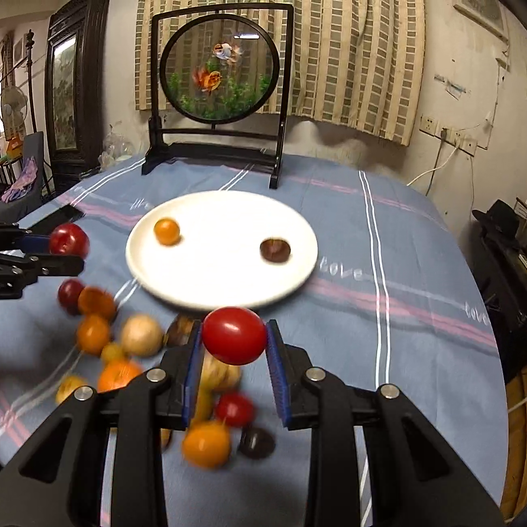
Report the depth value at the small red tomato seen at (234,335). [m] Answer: 0.104
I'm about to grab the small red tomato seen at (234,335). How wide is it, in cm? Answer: 2.9
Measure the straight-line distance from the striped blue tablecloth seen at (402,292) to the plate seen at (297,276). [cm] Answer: 16.0
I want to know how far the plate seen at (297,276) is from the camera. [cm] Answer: 28.4
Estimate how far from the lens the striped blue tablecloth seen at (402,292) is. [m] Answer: 0.287
